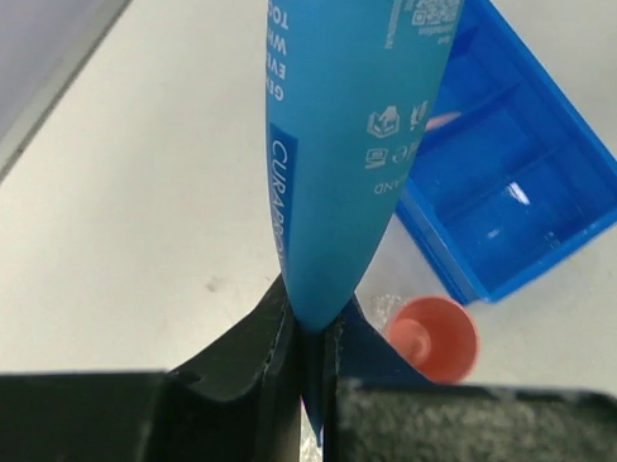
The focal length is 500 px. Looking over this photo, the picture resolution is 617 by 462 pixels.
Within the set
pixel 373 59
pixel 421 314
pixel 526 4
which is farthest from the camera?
pixel 526 4

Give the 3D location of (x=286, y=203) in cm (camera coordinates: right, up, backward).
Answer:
(-0.4, 0.5, -9.3)

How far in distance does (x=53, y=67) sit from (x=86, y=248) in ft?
0.761

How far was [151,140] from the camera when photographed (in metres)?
0.567

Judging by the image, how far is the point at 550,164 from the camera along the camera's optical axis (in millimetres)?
555

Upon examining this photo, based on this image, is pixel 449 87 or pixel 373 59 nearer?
pixel 373 59

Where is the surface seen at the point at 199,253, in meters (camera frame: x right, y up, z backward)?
(-0.116, -0.023, -0.536)

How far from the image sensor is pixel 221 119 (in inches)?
22.60

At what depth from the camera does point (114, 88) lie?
0.582 meters

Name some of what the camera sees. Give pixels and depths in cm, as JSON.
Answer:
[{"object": "tube", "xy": [355, 110], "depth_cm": 7.7}]

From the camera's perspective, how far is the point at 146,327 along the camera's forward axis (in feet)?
1.692

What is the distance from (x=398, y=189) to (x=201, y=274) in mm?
458

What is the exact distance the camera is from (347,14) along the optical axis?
0.068 m

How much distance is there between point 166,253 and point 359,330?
0.466 metres

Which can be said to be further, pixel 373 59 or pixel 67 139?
pixel 67 139

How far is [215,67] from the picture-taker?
591 millimetres

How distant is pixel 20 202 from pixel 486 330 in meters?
0.518

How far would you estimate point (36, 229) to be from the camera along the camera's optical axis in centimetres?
54.0
